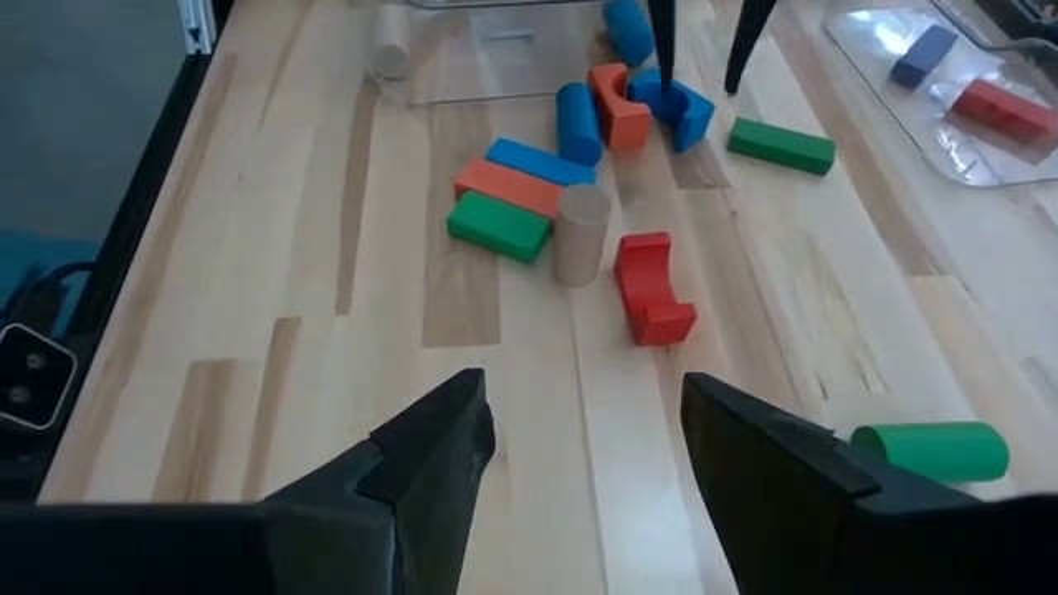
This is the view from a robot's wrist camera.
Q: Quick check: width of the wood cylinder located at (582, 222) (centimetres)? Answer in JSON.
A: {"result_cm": 2.9}
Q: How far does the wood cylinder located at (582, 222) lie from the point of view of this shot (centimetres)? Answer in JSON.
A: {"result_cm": 28.7}
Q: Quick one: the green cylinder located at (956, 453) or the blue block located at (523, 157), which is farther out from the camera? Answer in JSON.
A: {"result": "blue block"}
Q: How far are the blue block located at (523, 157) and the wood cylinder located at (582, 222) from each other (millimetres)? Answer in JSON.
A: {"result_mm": 111}
